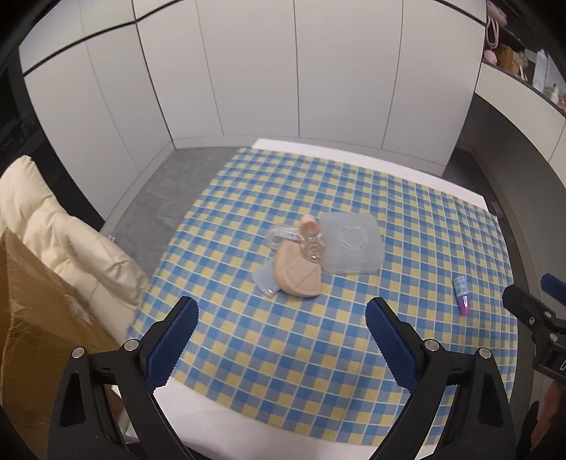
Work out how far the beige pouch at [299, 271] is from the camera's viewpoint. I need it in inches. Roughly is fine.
9 inches.

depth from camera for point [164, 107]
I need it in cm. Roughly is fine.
Close to 107 centimetres.

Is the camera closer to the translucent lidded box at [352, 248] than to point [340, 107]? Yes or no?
Yes

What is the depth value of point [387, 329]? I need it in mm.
It's 82 millimetres away.

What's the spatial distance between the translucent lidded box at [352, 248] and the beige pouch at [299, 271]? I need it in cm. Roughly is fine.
Estimated: 7 centimetres.

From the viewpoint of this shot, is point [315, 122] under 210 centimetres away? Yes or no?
Yes

